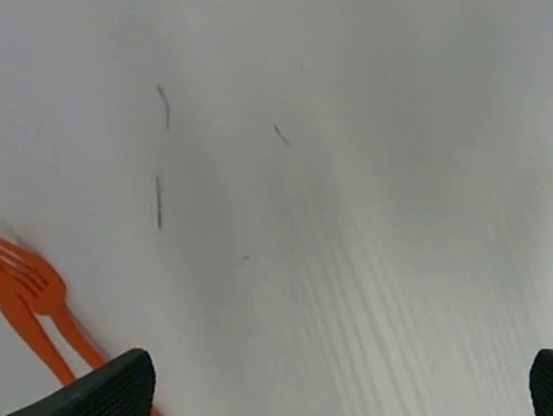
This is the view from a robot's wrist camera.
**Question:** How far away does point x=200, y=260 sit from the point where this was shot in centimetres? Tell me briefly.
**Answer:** Roughly 30.2 centimeters.

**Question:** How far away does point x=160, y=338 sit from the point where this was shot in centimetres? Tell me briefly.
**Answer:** Roughly 31.3 centimeters.

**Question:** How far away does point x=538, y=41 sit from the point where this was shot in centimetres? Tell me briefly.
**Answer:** Roughly 24.7 centimeters.

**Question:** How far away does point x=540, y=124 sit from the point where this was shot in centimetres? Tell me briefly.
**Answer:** Roughly 24.9 centimeters.

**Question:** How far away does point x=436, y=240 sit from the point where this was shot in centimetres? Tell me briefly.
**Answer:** Roughly 26.7 centimeters.

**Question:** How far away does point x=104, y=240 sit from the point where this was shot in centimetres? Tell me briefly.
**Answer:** Roughly 31.6 centimeters.

